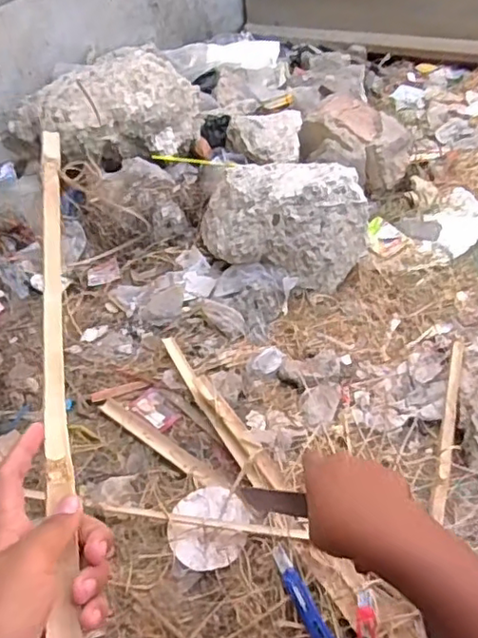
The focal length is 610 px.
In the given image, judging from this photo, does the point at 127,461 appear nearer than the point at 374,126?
Yes

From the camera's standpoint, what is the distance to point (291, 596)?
803 millimetres

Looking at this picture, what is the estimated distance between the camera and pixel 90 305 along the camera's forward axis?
4.213 feet

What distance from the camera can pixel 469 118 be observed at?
167.4cm

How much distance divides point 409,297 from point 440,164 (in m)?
0.406

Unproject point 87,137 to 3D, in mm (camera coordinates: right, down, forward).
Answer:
(-351, -421, 1400)

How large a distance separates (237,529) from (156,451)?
20.0 centimetres

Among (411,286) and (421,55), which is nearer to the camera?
(411,286)

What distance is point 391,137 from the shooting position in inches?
54.56

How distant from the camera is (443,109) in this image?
171.0cm

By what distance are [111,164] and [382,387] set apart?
817 mm

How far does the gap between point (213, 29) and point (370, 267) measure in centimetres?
123.8

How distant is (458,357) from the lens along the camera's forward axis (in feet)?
3.458

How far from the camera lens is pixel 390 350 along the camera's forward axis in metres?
1.171

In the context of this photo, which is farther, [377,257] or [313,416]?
[377,257]

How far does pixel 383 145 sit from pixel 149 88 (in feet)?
1.836

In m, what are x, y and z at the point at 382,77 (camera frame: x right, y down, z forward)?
(0.435, -0.732, 1.853)

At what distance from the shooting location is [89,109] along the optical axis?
140.9 centimetres

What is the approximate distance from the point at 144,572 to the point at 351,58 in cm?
166.3

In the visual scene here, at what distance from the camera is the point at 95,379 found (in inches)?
44.92

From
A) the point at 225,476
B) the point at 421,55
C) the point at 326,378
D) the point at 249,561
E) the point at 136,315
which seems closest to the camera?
the point at 249,561

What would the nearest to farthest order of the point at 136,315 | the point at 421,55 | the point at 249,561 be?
the point at 249,561, the point at 136,315, the point at 421,55

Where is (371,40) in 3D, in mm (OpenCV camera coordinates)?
(425, -896, 1967)
